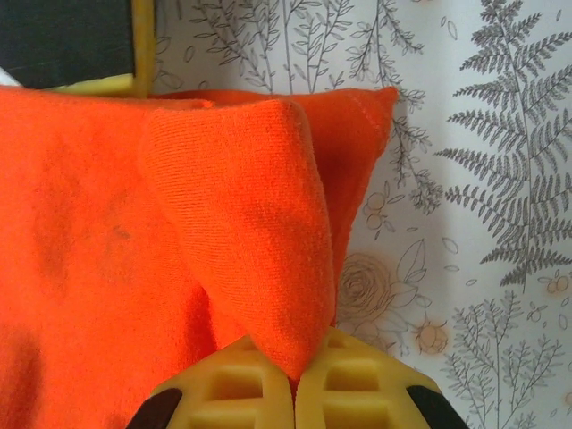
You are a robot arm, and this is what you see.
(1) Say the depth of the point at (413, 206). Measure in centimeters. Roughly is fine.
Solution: About 18 centimeters
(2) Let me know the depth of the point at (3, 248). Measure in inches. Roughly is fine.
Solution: About 6 inches
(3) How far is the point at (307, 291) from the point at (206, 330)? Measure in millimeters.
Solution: About 95 millimeters
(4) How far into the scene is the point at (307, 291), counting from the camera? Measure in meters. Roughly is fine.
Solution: About 0.07 meters
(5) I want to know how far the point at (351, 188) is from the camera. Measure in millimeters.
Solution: About 154 millimeters
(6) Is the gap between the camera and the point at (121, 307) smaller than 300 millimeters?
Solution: Yes
